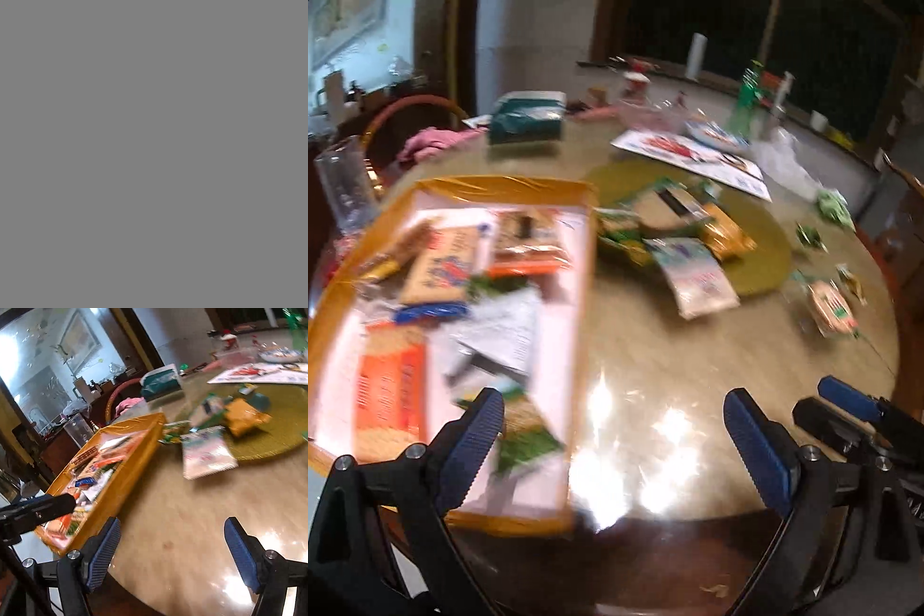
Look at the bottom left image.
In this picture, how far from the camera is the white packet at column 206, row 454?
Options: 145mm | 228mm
228mm

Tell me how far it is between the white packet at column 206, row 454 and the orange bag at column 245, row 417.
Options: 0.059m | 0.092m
0.092m

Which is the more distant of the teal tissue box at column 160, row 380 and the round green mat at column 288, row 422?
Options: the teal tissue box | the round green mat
the teal tissue box

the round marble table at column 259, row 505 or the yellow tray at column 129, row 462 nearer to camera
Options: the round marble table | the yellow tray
the round marble table

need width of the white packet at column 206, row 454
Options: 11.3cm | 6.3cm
6.3cm

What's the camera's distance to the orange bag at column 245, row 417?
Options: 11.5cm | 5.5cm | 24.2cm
24.2cm

